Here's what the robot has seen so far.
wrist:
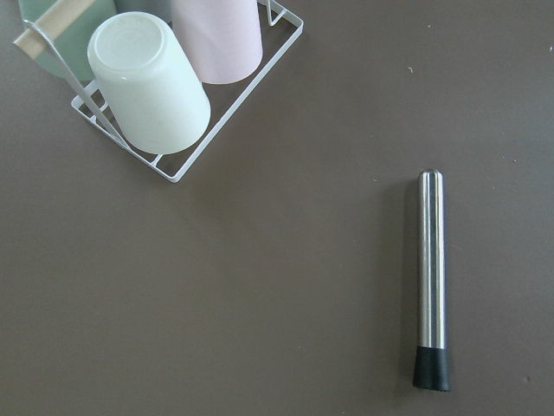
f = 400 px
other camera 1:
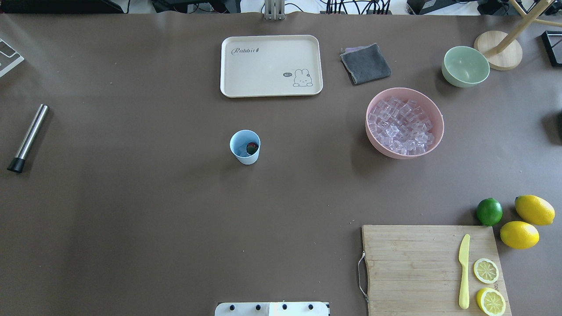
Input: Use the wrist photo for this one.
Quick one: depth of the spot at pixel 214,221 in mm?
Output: Approximately 393 mm
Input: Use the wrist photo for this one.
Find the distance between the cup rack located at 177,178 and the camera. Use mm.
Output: Approximately 397 mm
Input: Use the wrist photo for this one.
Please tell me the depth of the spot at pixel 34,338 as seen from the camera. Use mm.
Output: Approximately 358 mm
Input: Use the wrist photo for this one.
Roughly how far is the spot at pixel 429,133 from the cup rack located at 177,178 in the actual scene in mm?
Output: Approximately 270 mm
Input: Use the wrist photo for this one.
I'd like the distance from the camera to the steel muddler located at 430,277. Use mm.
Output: Approximately 384 mm
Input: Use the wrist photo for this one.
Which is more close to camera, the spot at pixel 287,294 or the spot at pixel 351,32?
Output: The spot at pixel 287,294
